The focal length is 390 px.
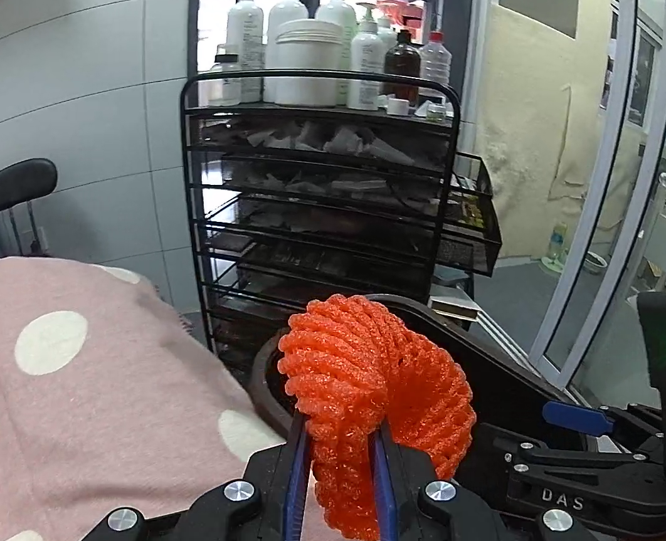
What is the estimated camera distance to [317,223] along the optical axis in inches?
27.55

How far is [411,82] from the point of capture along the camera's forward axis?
49.7 centimetres

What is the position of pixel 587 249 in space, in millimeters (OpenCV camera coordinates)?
(756, -86, 969)

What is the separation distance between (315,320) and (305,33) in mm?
572

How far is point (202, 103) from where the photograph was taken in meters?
0.63

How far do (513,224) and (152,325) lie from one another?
1831 mm

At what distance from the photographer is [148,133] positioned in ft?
3.51

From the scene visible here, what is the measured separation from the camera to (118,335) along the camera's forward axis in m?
0.25

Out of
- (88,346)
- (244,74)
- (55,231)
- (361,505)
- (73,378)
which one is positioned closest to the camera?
(361,505)

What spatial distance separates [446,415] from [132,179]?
4.151ft

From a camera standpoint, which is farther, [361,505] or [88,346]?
[88,346]

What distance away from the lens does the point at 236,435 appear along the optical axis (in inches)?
7.83

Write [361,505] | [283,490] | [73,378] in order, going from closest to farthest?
[283,490], [361,505], [73,378]

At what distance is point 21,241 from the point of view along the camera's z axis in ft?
3.20

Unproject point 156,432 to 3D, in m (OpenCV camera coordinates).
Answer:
(-0.098, 0.086, 0.182)

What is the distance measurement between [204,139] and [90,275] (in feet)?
1.33

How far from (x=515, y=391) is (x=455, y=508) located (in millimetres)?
313

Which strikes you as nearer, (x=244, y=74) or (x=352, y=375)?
(x=352, y=375)

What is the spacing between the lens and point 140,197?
115.8 centimetres

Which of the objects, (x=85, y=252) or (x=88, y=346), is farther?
(x=85, y=252)

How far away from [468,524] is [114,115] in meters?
1.30

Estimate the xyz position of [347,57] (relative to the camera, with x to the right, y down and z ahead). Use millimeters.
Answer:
(22, -367, 588)

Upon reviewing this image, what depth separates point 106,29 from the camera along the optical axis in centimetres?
85.1
